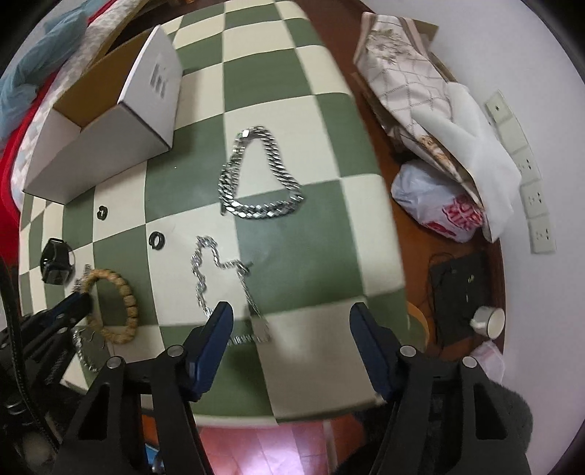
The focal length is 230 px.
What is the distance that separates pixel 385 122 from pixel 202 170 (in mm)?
545

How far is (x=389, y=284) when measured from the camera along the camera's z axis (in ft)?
0.460

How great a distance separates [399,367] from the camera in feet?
0.222

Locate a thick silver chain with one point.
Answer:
[256, 182]

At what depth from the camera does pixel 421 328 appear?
23.4 centimetres

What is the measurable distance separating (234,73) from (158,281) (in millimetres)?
198

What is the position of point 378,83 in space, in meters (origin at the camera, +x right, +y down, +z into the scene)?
(0.221, -0.418, 0.425)

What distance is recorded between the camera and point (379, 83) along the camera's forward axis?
0.423 metres

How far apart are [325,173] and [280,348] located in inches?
4.82

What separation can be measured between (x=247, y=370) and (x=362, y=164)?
6.59 inches

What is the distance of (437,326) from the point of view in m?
0.533

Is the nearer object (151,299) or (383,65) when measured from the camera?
(151,299)

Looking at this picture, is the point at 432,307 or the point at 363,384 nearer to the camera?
the point at 363,384

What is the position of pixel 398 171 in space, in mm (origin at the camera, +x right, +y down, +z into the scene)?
(321, -229, 594)

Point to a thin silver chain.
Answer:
(229, 264)

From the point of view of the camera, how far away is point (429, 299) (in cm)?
55.1

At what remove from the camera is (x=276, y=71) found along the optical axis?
6.32 inches

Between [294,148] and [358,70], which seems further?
[358,70]

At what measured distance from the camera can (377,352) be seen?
7.7 cm
